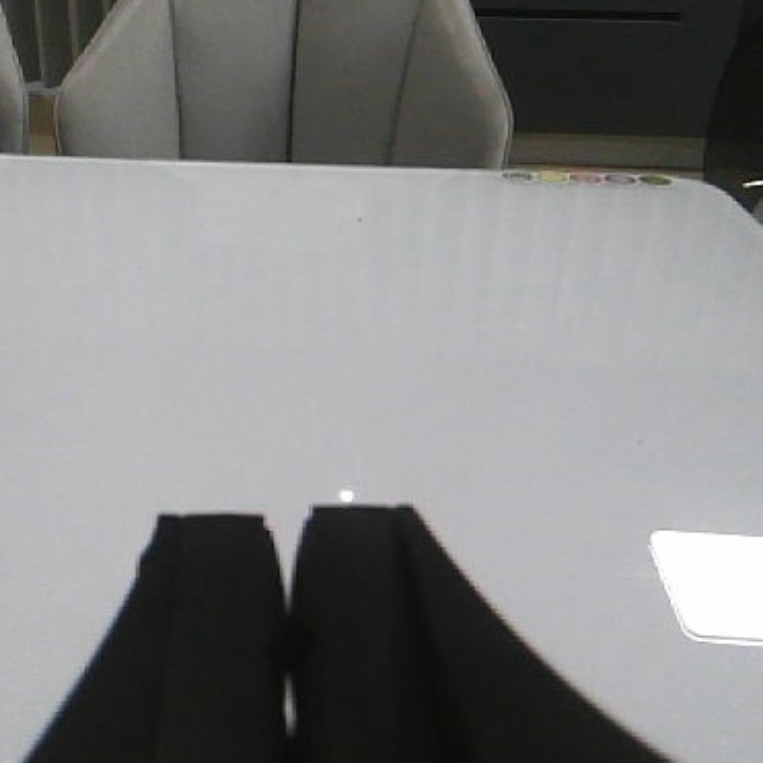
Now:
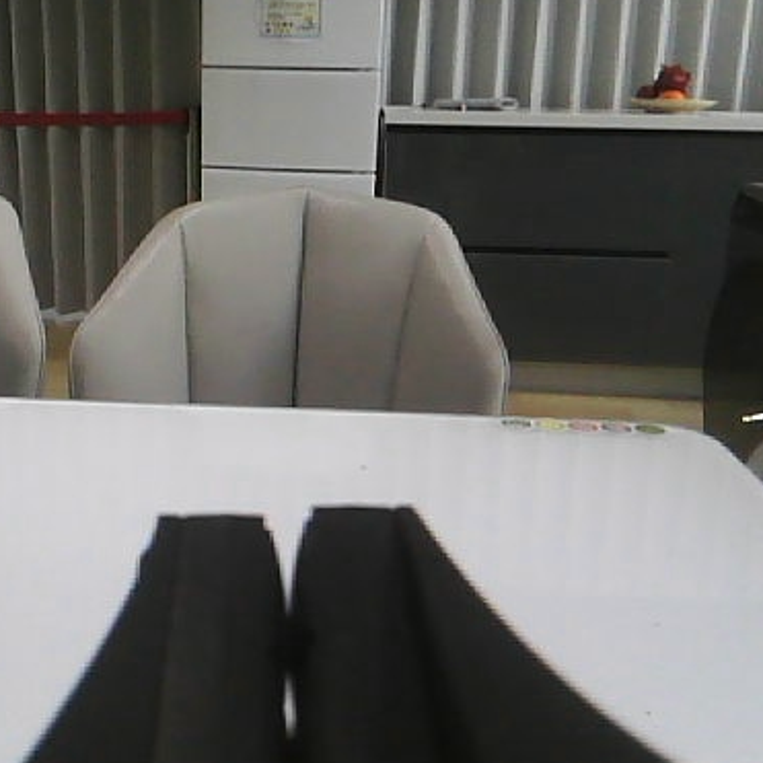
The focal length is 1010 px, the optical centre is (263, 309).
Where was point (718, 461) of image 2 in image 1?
[724, 210]
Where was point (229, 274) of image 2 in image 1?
[219, 24]
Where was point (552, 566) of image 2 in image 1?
[549, 310]
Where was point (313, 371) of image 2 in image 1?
[309, 124]
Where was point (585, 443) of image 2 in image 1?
[588, 194]
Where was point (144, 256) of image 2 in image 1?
[129, 3]
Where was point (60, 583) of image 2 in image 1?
[51, 327]
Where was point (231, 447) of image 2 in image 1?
[223, 200]
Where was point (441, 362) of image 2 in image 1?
[441, 118]
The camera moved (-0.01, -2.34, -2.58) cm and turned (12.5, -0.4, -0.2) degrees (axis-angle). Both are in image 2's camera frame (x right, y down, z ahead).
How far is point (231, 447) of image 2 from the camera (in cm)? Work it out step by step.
Same point in image 1: (223, 200)
Lens distortion: small
With the camera's turn undone = (223, 200) rotated by (-12.5, 0.4, 0.2) degrees = (230, 421)
Parallax in y = 421 − 447 = -26 px
Pixels from centre = 421 − 309 = 112 px
Depth = (focal length × move down − pixels from centre × move ahead) / parallax = (1010 × (-2.34) − 112 × (-2.58)) / (-26) = (-2363.4 − (-288.96)) / (-26) = -2074.44 / (-26) = 79.8 cm
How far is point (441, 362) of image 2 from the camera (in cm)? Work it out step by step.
Same point in image 1: (441, 118)
Lens distortion: small
With the camera's turn undone = (441, 118) rotated by (-12.5, 0.4, 0.2) degrees = (446, 341)
Parallax in y = 341 − 362 = -21 px
Pixels from centre = 341 − 309 = 32 px
Depth = (focal length × move down − pixels from centre × move ahead) / parallax = (1010 × (-2.34) − 32 × (-2.58)) / (-21) = (-2363.4 − (-82.56)) / (-21) = -2280.84 / (-21) = 108.6 cm
